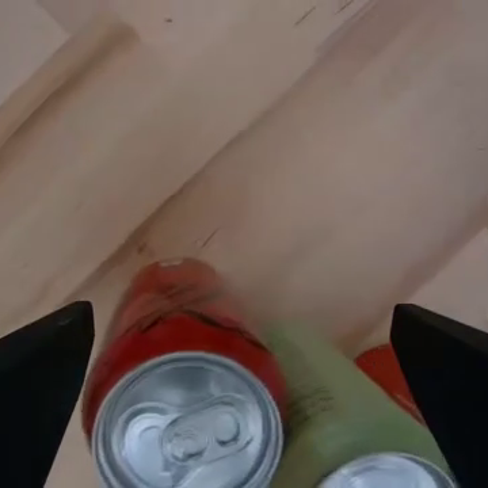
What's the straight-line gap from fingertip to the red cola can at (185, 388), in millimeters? 30 millimeters
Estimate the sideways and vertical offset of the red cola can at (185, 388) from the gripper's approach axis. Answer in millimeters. left by 16 millimeters, then down by 24 millimeters
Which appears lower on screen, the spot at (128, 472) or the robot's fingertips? the spot at (128, 472)
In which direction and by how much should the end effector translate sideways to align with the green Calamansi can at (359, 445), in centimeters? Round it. right by 4 centimeters
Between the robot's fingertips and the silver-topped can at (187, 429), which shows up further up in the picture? the robot's fingertips
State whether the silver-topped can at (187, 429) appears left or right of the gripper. left
